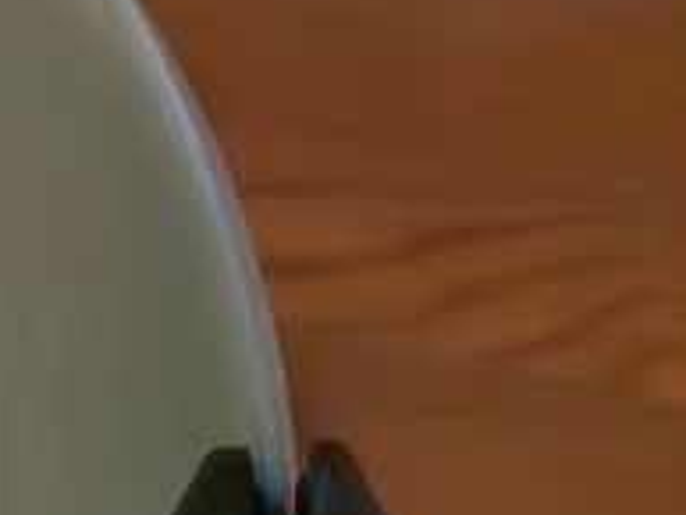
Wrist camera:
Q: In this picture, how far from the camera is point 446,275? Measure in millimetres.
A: 427 mm.
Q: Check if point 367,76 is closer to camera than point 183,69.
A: No.
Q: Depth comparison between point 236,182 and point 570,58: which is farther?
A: Point 570,58.
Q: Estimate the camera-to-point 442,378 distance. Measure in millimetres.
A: 418 mm.
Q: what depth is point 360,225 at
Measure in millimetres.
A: 400 mm.
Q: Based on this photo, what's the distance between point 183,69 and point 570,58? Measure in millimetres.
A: 206 mm.
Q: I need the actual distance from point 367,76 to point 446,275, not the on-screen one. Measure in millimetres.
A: 78 mm.
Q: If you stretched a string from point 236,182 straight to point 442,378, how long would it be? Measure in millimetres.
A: 109 mm.
